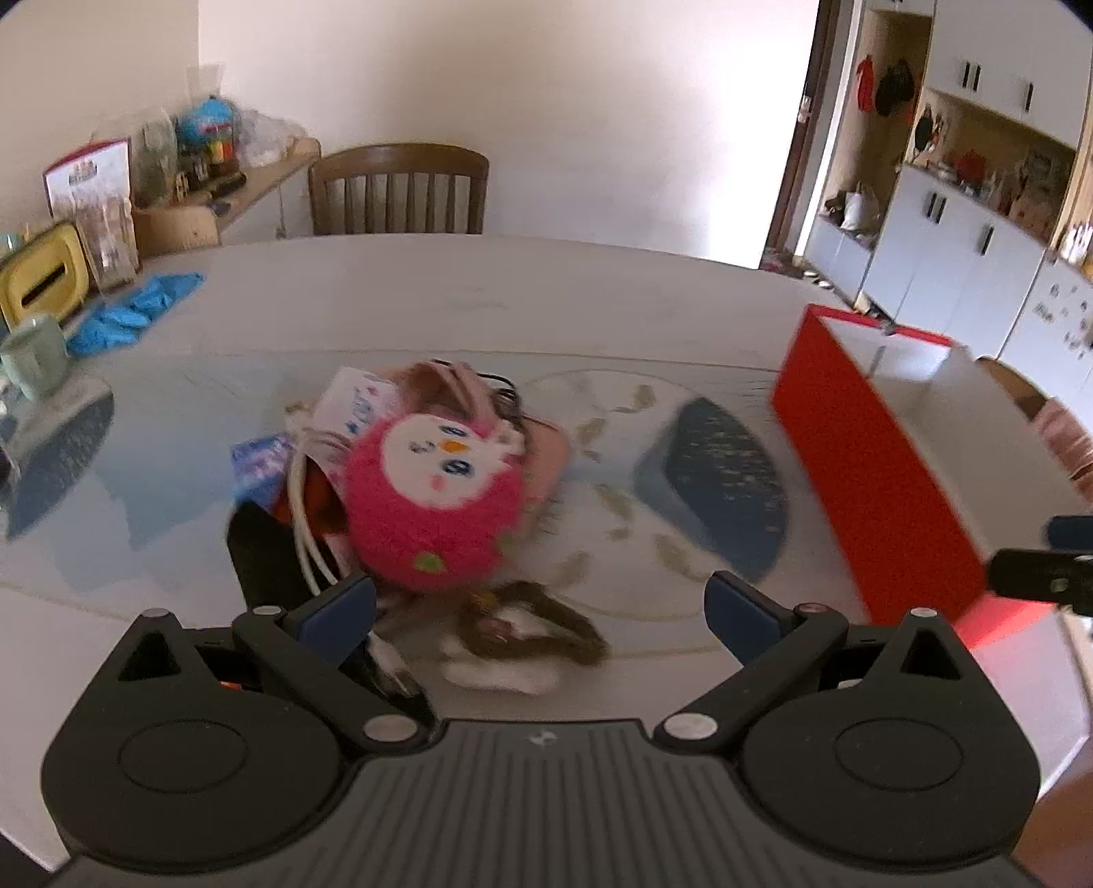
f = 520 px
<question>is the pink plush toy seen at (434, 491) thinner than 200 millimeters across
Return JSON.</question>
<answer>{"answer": true}</answer>
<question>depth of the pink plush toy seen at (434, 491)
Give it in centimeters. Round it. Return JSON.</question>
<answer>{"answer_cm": 23}</answer>
